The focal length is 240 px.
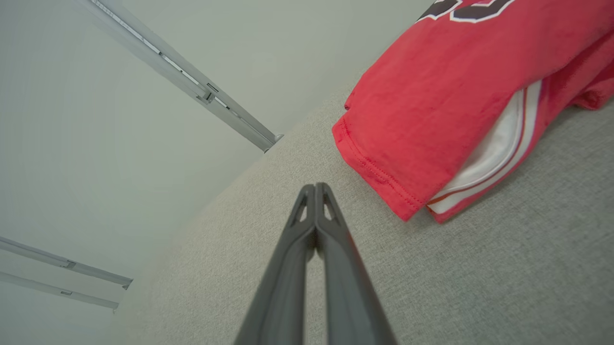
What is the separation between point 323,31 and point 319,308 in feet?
2.186

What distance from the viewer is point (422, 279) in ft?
0.552

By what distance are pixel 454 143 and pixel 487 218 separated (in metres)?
0.060

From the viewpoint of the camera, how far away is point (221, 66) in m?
0.656

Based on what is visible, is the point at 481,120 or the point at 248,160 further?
the point at 248,160

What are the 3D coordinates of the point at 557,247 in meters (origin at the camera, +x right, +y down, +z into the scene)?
(0.147, 0.043, 0.131)

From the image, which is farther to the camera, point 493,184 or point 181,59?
point 181,59

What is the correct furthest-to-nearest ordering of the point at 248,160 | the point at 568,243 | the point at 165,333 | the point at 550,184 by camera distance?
1. the point at 248,160
2. the point at 165,333
3. the point at 550,184
4. the point at 568,243

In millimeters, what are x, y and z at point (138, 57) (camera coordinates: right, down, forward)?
(-437, -301, 601)

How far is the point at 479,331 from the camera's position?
0.136 metres

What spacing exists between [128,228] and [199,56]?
75.7cm

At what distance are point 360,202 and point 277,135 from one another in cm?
61.4

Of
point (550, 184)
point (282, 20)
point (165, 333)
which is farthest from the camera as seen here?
point (282, 20)

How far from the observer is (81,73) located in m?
0.599

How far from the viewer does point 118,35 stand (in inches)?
21.81

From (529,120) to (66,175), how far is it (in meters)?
1.130

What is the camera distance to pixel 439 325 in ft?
0.490

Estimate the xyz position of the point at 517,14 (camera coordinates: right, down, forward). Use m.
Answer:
(0.139, -0.105, 0.147)

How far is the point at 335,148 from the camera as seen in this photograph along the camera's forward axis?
31.4cm

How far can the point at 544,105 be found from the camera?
0.488 feet

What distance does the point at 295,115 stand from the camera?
77.8 centimetres

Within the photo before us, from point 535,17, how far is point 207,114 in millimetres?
737

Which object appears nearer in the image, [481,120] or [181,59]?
[481,120]
